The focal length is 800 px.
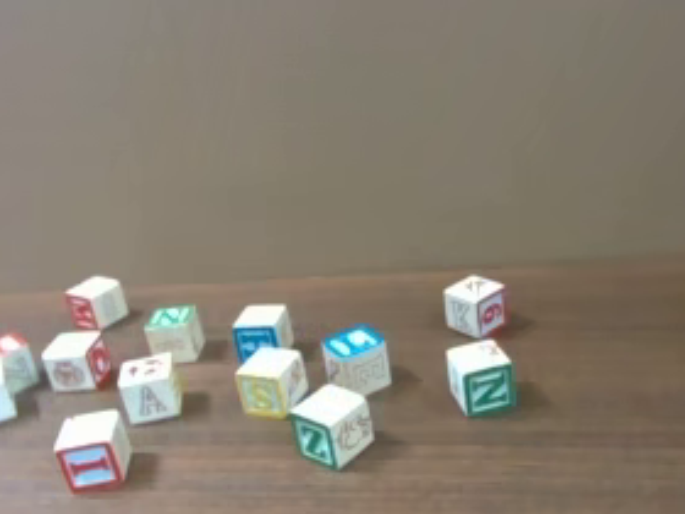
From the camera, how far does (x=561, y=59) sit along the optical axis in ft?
1.844

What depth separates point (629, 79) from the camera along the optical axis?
1.827 feet

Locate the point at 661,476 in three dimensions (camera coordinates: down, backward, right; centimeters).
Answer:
(10.6, -36.8, 15.5)

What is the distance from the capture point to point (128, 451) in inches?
17.78

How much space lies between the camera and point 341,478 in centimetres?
41.1

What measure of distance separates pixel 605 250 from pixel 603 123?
4.01 inches

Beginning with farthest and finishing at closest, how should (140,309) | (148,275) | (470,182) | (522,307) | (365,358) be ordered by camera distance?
(148,275) → (140,309) → (470,182) → (522,307) → (365,358)

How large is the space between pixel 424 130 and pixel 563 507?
327mm

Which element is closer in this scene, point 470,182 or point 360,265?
point 470,182

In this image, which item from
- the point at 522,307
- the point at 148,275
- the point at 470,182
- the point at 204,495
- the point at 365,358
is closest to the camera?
the point at 204,495

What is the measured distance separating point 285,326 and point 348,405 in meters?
0.129

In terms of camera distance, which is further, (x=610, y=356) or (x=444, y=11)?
(x=444, y=11)

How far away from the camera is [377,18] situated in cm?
57.9

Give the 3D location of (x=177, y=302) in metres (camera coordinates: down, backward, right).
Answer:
(0.038, -0.662, -0.133)

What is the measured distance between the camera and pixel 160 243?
693mm

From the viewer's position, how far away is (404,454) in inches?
16.50

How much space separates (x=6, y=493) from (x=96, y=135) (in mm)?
313

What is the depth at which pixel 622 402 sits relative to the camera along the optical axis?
42.9 centimetres

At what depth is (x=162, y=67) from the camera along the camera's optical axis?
0.629 meters

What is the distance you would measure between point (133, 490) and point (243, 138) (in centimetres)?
30.4

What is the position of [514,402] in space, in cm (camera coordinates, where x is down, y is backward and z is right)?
(8.4, -44.6, 10.0)

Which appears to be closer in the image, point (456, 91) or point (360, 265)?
point (456, 91)

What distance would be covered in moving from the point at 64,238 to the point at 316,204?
229mm
